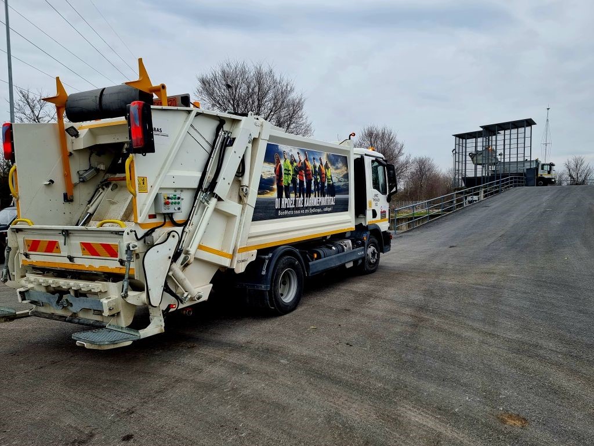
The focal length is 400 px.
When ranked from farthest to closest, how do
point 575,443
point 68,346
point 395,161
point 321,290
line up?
point 395,161 > point 321,290 > point 68,346 > point 575,443

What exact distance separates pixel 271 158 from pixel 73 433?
4087 millimetres

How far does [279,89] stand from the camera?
83.3 ft

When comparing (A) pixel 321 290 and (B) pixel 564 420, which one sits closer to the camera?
(B) pixel 564 420

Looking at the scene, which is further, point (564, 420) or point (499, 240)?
point (499, 240)

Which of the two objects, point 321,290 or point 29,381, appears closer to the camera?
point 29,381

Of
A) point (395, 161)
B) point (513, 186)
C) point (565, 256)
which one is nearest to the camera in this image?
point (565, 256)

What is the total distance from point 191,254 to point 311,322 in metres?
2.06

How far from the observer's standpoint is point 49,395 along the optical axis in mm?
3641

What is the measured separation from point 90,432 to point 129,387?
0.74 meters

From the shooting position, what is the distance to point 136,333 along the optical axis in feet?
13.2

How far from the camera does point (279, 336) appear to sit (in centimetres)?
505

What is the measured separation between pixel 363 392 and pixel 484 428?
99 centimetres

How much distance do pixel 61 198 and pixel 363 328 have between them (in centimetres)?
436

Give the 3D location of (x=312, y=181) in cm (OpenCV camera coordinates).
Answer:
(28, -73, 707)

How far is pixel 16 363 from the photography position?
4.36 meters

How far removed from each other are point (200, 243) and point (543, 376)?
3.82m

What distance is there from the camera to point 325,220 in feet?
24.7

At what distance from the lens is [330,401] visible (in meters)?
3.43

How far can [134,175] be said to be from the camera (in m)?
4.14

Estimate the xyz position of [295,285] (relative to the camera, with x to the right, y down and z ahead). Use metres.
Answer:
(-0.02, 0.98, 6.32)

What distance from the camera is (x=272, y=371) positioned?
4039mm

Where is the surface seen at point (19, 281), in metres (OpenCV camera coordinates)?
(-3.46, 0.73, 5.00)
